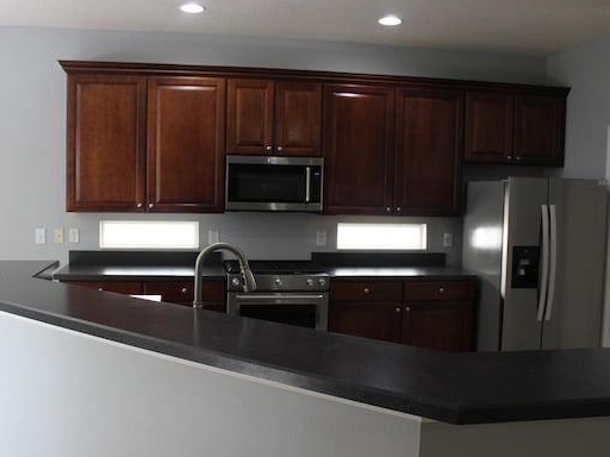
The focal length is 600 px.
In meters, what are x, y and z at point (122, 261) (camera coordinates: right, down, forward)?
(-1.41, 0.25, 4.55)

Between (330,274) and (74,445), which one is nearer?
(74,445)

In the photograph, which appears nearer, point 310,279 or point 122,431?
point 122,431

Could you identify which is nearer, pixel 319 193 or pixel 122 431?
pixel 122 431

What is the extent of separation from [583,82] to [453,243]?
161 cm

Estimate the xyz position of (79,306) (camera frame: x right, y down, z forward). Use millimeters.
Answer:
(-715, 247, 1860)

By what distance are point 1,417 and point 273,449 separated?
4.49 feet

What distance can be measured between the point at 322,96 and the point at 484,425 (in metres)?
3.53

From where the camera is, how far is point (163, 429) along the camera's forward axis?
1.72 meters

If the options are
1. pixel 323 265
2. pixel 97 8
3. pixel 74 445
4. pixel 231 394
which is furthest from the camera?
pixel 323 265

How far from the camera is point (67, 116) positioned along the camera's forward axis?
4196mm

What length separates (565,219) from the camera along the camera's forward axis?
434 centimetres

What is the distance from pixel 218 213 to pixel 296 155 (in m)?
0.73

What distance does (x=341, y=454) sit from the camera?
1374 mm

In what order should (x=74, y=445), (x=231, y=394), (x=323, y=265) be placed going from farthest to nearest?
(x=323, y=265) > (x=74, y=445) > (x=231, y=394)

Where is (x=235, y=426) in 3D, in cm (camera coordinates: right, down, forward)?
(-18, 52, 156)

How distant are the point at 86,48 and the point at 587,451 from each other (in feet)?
14.2

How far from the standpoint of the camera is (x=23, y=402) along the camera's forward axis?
7.17 ft

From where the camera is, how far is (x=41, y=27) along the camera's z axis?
14.5ft

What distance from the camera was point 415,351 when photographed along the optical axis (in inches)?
58.1

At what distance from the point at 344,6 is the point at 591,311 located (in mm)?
2811

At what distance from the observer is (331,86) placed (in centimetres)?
452

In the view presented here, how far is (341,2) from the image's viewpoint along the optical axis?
3806 millimetres
